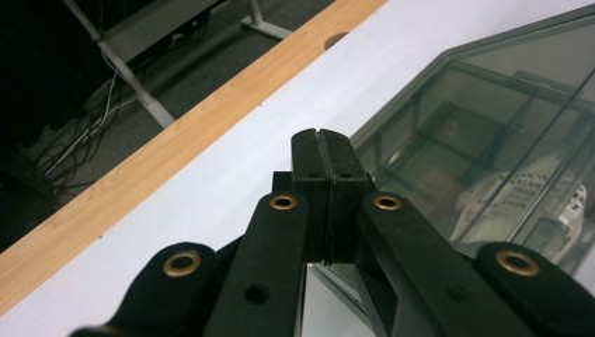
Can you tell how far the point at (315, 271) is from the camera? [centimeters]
approx. 21.0 cm
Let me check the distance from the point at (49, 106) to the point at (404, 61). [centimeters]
approx. 187.8 cm
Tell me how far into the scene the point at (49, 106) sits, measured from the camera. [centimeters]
approx. 156.2 cm
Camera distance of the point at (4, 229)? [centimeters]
approx. 107.9 cm
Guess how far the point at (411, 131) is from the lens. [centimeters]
approx. 25.9 cm
